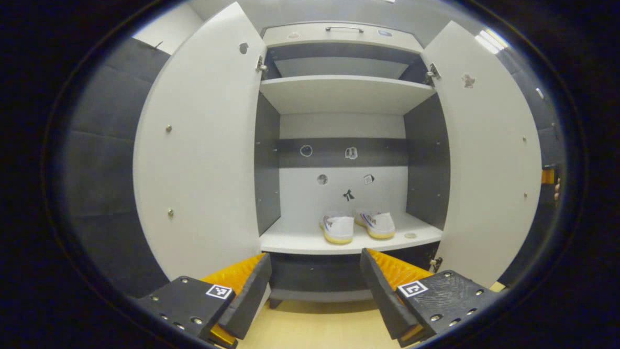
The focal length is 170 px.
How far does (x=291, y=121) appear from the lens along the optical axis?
0.653 metres

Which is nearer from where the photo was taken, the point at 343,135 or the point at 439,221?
the point at 439,221

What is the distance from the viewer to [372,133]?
1.984 ft

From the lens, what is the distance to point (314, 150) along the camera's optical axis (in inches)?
25.32

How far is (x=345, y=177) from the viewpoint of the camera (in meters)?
0.628

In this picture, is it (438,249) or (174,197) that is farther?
(438,249)

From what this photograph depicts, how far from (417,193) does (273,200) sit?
53.2 centimetres

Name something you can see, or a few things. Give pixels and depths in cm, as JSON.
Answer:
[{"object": "shoe cabinet", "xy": [345, 93], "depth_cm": 43.6}]

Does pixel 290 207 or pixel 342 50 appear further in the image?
pixel 290 207

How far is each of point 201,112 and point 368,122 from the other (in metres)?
0.585

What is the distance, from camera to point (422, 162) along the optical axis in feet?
1.613

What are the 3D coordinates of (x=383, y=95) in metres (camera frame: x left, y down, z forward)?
(-0.224, -0.275, 0.427)

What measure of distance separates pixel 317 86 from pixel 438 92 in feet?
1.168

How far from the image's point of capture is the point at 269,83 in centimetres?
37.6

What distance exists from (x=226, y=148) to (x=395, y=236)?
47.9 centimetres

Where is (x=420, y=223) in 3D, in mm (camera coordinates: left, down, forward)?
(-375, 193, 457)

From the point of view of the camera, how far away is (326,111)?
611 mm

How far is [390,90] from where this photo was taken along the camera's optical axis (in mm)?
388
